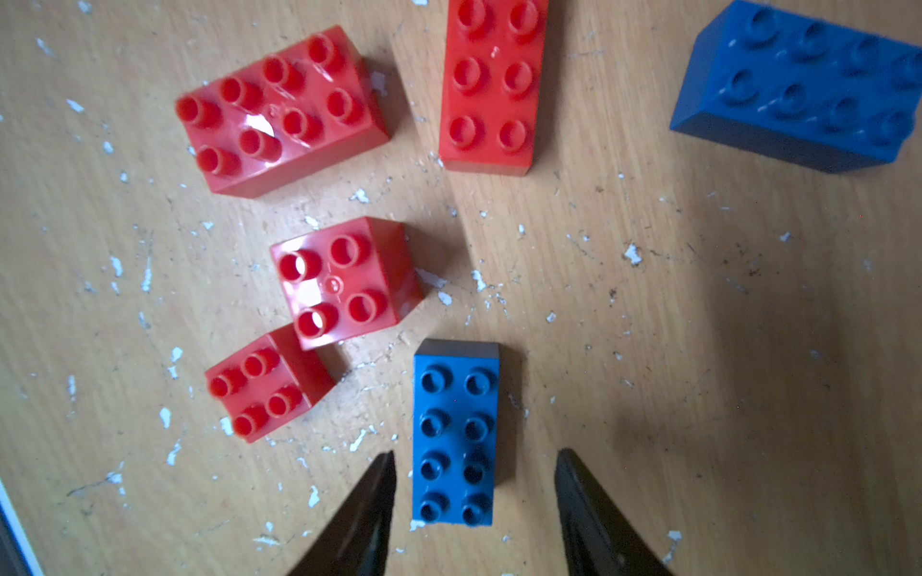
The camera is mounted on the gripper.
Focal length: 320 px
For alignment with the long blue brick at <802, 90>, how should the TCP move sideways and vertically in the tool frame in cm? right 10 cm, then up 9 cm
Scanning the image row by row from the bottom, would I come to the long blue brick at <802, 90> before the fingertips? no
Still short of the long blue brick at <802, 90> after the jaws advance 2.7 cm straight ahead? yes
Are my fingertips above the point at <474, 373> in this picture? no
